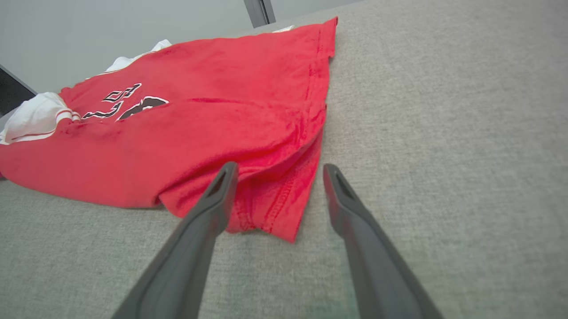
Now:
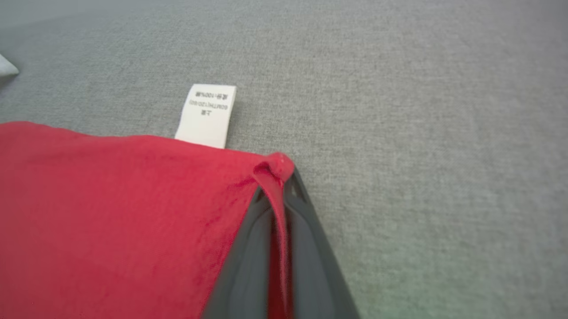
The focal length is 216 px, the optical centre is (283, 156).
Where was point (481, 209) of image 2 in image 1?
[382, 70]
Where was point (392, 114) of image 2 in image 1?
[336, 49]
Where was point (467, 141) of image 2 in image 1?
[376, 50]
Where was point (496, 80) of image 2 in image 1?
[394, 25]
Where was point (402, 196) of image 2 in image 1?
[342, 74]
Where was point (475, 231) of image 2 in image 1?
[379, 77]
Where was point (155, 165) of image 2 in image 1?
[216, 90]
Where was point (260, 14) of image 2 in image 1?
[262, 30]
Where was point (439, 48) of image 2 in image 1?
[363, 20]
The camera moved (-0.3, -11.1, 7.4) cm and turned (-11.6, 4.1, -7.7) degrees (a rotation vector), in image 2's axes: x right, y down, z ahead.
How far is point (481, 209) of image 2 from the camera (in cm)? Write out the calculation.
Match in image 1: (382, 70)
Lens distortion: too large to triangulate
Depth by eye ≈ 8.3 cm
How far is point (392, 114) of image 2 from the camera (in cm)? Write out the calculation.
Match in image 1: (336, 49)
Lens distortion: small
Without the rotation = (336, 49) rotated by (11.6, -4.1, 7.7) degrees = (344, -1)
Shift in y = -1 - 114 = -115 px
Pixels from centre = -1 - 156 = -157 px
Depth = (focal length * move down - pixels from centre * move ahead) / shift = (216 * (-11.1) - (-157) * 7.4) / (-115) = (-2397.6 - (-1161.8)) / (-115) = -1235.8 / (-115) = 10.7 cm
